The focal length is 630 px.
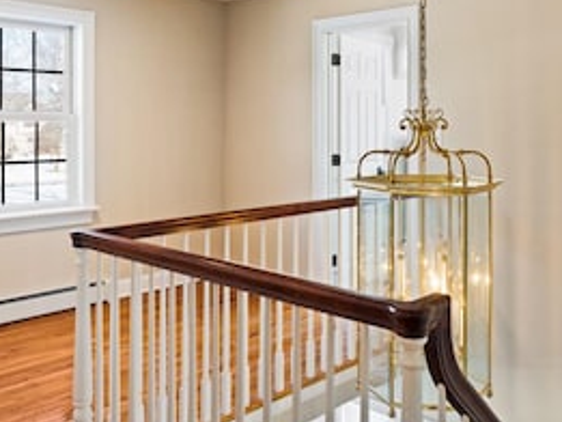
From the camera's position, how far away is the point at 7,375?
3.60 meters

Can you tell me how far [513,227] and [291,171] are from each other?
1.86 m

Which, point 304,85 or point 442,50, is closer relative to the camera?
point 442,50

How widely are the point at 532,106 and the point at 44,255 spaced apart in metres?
3.38

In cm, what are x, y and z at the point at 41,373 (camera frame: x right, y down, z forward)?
(-129, 85, 364)

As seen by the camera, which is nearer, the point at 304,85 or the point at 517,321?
the point at 517,321

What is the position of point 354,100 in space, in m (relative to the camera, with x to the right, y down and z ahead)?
(0.56, -0.86, 4.73)

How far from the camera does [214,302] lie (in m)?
2.00

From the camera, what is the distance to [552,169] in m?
3.51

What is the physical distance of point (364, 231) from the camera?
302 cm

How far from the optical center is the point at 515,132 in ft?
12.0

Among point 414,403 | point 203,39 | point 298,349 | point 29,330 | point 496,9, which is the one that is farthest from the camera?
point 203,39

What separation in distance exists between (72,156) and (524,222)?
10.3ft

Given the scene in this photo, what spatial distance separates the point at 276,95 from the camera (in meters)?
5.02

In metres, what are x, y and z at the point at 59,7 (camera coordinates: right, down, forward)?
(-1.56, -1.44, 4.36)

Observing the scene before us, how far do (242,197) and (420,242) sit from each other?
2.86 metres

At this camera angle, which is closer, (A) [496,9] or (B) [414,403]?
(B) [414,403]

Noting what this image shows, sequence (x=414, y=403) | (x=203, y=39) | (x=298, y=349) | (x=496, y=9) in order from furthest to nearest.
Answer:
(x=203, y=39)
(x=496, y=9)
(x=298, y=349)
(x=414, y=403)

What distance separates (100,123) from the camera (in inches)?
185

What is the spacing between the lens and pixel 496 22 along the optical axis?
144 inches

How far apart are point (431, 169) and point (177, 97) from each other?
7.20ft

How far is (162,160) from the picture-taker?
511 centimetres

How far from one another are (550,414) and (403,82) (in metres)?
2.48
